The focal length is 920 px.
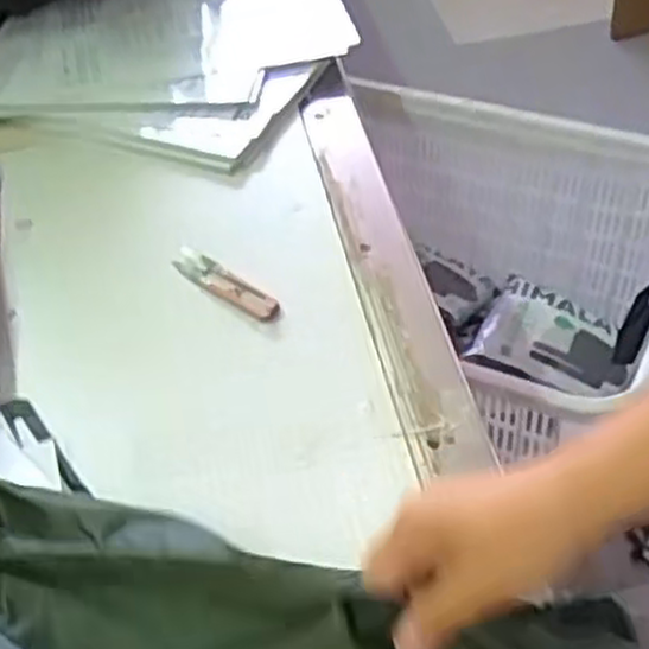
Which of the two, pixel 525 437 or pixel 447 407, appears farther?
pixel 525 437

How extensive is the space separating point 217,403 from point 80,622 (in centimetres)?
18.1

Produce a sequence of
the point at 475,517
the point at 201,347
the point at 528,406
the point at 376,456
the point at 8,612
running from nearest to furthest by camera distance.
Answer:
1. the point at 475,517
2. the point at 8,612
3. the point at 376,456
4. the point at 201,347
5. the point at 528,406

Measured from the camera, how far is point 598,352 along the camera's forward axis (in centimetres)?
166.2

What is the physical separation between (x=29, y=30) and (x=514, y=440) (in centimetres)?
79.9

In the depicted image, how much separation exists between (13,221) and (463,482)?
17.94 inches

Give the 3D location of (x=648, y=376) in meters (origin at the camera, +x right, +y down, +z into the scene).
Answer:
(0.412, 0.068, 1.200)

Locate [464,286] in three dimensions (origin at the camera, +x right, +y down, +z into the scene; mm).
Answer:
(264, -70, 1771)

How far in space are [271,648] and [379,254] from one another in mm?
345

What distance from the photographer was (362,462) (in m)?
0.559

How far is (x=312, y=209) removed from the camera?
0.736 metres

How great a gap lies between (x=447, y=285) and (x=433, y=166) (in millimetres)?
224

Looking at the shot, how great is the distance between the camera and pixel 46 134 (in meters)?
0.808

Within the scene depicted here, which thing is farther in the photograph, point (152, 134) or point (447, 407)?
point (152, 134)

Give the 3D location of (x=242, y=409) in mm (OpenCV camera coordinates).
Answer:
(-53, 55, 587)

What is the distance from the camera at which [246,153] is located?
778 millimetres

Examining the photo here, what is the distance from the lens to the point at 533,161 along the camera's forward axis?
170.3cm

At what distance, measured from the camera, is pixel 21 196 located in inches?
29.67

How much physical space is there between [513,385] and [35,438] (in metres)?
0.761

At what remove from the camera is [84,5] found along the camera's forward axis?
93.1 cm

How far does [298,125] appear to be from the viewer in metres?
0.808

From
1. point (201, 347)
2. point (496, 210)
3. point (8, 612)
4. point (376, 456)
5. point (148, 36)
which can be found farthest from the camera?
point (496, 210)
